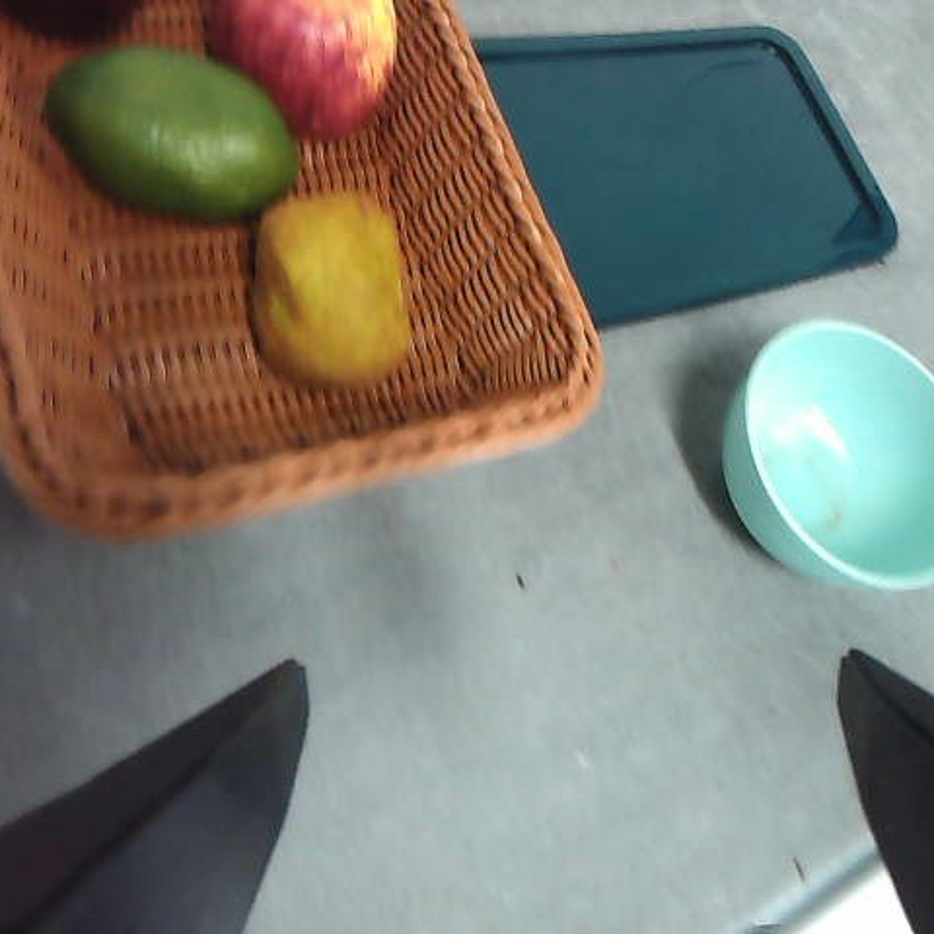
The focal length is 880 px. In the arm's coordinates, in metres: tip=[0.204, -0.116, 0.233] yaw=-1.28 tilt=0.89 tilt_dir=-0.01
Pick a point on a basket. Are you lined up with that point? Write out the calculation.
Basket: pixel (524, 368)
Going straight down, the gripper lands at: (371, 828)
Offset right in the image: about 0.035 m
Offset up in the image: about 0.164 m
Image right, in the arm's axes = (cos(yaw), sin(yaw)) = (cos(-1.28), sin(-1.28)) = (0.287, -0.958)
Image up, in the arm's axes = (-sin(yaw), cos(yaw)) = (0.958, 0.287)
Move = offset right * image right + offset up * image up = 0.035 * (0.287, -0.958) + 0.164 * (0.958, 0.287) = (0.167, 0.014) m
New position = tip + move = (0.204, -0.116) + (0.167, 0.014) = (0.371, -0.102) m
Length of the move = sqrt(0.167^2 + 0.014^2) = 0.168 m
Lined up (within 0.02 m)? 0.168 >= 0.02, so no
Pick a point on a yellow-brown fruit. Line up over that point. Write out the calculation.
Yellow-brown fruit: pixel (333, 285)
Going straight down, the gripper lands at: (371, 828)
Offset right in the image: about -0.040 m
Offset up in the image: about 0.167 m
Image right, in the arm's axes = (cos(yaw), sin(yaw)) = (cos(-1.28), sin(-1.28)) = (0.287, -0.958)
Image up, in the arm's axes = (-sin(yaw), cos(yaw)) = (0.958, 0.287)
Move = offset right * image right + offset up * image up = -0.040 * (0.287, -0.958) + 0.167 * (0.958, 0.287) = (0.149, 0.086) m
New position = tip + move = (0.204, -0.116) + (0.149, 0.086) = (0.353, -0.030) m
Length of the move = sqrt(0.149^2 + 0.086^2) = 0.172 m
Lined up before the move (within 0.02 m)? 0.172 >= 0.02, so no
